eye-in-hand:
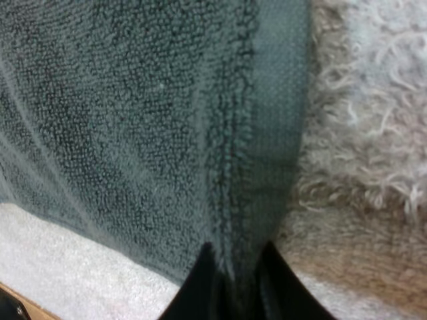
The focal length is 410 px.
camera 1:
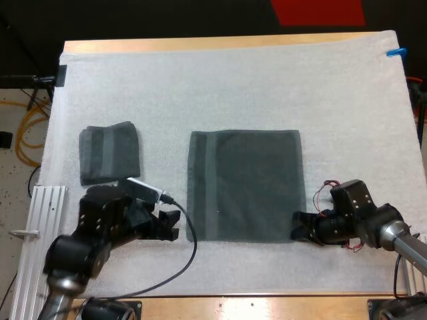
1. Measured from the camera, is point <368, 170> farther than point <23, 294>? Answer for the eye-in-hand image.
no
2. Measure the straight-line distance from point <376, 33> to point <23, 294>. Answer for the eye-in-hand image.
Roughly 323 mm.
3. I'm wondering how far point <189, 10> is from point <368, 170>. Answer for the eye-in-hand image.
Around 58 mm.
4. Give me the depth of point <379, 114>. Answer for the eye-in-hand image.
It's about 84 mm away.
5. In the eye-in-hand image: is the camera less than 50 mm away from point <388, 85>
no
